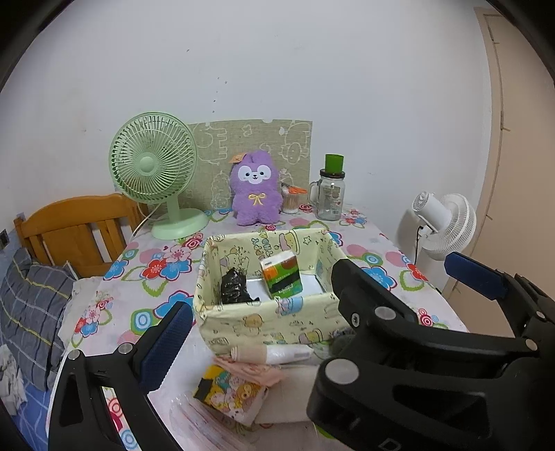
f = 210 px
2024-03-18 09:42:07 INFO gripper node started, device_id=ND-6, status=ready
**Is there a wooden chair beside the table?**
Yes, there is a wooden chair at the left side of the table.

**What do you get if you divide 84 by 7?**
12

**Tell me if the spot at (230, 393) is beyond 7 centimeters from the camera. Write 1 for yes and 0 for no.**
1

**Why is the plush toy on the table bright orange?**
It's purple, not orange.

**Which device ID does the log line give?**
ND-6

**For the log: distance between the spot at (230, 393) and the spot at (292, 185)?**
It comes to 63 centimeters.

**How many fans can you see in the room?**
There are two fans.

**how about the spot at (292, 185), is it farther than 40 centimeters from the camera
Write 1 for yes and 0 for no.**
1

